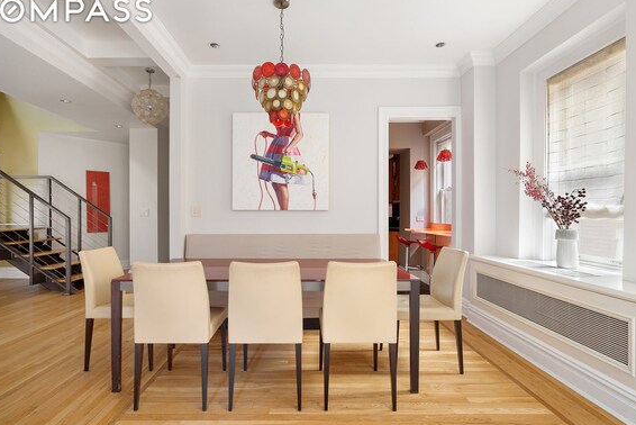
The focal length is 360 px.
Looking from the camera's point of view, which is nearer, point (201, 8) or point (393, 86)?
point (201, 8)

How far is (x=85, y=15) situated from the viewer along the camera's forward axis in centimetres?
319

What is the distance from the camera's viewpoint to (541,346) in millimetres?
2669

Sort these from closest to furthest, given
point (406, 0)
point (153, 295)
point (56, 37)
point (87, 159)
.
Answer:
point (153, 295), point (406, 0), point (56, 37), point (87, 159)

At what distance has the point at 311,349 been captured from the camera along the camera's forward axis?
3.06 m

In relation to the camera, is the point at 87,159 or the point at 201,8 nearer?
the point at 201,8

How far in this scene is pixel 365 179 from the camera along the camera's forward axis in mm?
4029

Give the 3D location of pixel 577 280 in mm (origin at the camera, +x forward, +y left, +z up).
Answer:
(2302, -1633, -430)

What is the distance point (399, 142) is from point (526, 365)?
17.0 feet

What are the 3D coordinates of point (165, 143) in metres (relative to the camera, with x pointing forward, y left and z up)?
(6.07, 2.59, 1.17)

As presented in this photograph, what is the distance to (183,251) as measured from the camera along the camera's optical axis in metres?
3.82

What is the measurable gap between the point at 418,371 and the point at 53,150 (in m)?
7.19

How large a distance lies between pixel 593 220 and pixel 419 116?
1.97 meters

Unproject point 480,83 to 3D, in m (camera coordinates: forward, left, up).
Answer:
(3.77, -1.68, 1.33)

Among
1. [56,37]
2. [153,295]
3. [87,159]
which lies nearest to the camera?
[153,295]

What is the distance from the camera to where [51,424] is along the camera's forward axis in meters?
1.92

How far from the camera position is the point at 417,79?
4.06 metres

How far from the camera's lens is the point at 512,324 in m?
3.03

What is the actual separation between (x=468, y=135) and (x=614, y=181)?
154cm

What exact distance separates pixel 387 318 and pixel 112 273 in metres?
2.13

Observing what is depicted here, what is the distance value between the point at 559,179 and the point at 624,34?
3.65 ft

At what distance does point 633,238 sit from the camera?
2.15 metres

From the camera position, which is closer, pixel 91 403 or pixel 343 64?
pixel 91 403
